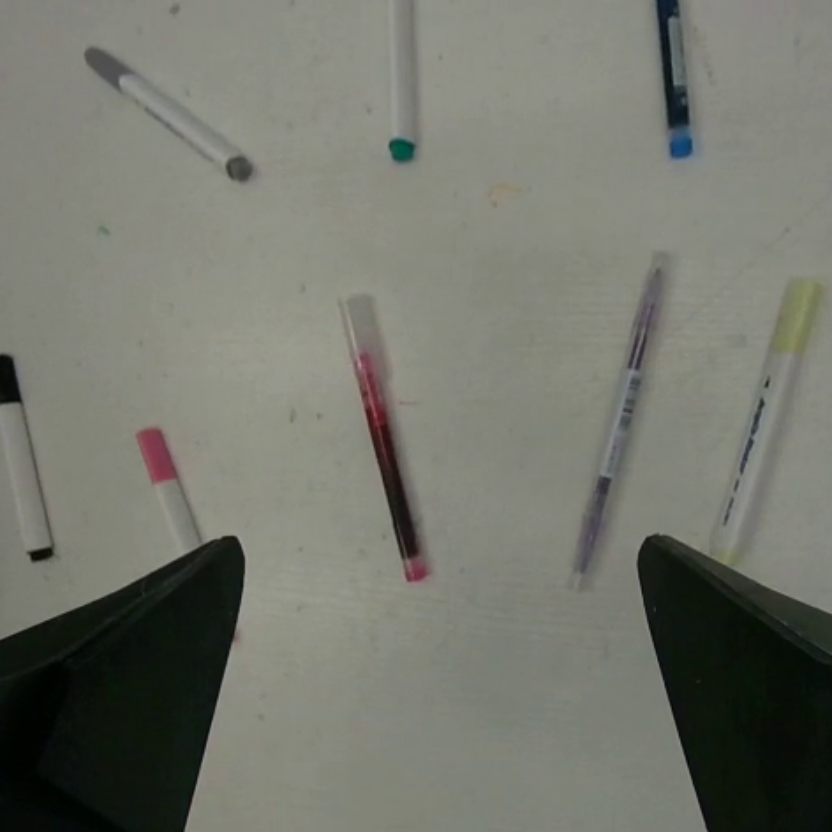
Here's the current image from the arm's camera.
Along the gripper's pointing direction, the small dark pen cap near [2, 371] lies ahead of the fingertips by 20.6 cm.
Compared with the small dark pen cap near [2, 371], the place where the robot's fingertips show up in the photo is lower.
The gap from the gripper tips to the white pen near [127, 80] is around 35.5 cm.
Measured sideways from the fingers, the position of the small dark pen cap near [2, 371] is 26.1 cm left.
